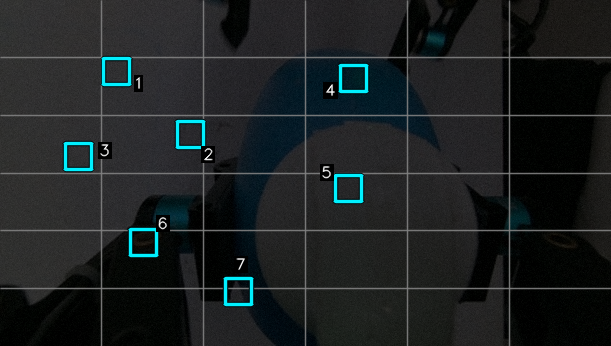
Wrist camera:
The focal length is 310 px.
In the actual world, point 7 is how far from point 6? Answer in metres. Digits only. 0.212
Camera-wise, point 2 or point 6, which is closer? point 6
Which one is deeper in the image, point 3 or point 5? point 3
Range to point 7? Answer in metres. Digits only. 0.265
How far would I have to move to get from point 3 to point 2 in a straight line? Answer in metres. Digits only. 0.101
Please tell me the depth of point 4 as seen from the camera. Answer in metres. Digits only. 0.084
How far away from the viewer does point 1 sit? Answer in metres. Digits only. 0.279
